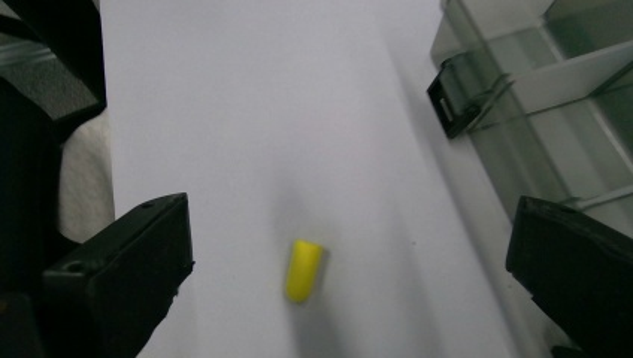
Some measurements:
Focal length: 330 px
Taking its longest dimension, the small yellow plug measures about 2.5 cm.
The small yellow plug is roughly 1.2 cm across.
